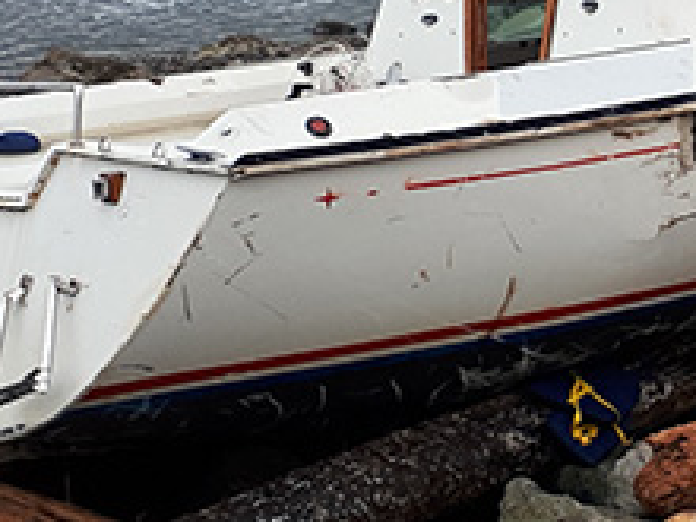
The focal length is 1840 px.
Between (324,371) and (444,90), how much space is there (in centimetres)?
127

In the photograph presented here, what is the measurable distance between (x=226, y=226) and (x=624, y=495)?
195 cm

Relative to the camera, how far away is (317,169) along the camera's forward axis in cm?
714

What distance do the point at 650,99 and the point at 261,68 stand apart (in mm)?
2633

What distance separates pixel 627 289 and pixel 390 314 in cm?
114

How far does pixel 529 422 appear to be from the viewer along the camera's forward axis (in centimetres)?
787

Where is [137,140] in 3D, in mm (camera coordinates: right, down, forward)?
(-993, -577, 8979)

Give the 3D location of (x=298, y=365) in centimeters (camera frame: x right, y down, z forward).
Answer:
(-19, 42, 749)

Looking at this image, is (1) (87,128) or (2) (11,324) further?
(1) (87,128)

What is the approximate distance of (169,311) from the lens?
23.3ft

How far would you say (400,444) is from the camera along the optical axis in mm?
7570

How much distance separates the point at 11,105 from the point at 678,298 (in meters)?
3.23

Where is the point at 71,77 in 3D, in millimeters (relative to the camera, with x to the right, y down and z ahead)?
(-2344, -1577, 16138)

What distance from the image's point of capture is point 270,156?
703 cm

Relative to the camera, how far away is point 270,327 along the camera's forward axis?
7330mm

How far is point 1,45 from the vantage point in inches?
710

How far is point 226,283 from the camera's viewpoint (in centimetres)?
715

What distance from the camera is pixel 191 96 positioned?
9.28 meters

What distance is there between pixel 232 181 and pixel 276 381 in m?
0.93
